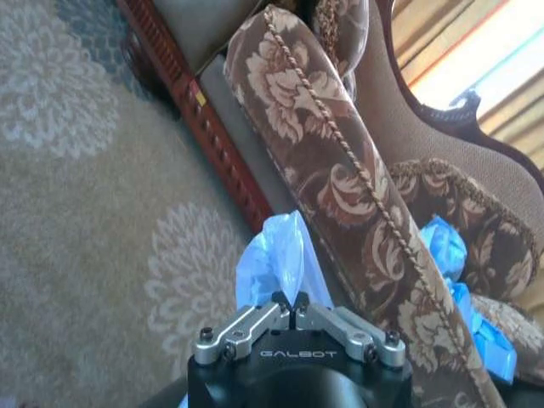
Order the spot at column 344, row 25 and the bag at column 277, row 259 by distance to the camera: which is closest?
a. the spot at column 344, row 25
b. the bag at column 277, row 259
b. the bag at column 277, row 259
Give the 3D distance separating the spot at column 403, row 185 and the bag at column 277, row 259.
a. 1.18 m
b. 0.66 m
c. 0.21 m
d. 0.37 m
a. 1.18 m
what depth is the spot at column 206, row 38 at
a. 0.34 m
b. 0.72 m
b. 0.72 m
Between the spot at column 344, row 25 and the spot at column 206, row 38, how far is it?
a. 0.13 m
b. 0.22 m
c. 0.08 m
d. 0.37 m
d. 0.37 m
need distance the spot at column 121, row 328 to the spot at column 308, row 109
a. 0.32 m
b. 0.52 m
b. 0.52 m
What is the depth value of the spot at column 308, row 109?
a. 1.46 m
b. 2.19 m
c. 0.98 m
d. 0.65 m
d. 0.65 m
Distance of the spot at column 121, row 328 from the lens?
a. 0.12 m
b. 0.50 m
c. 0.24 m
b. 0.50 m
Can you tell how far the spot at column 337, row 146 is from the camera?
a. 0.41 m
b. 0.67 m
b. 0.67 m
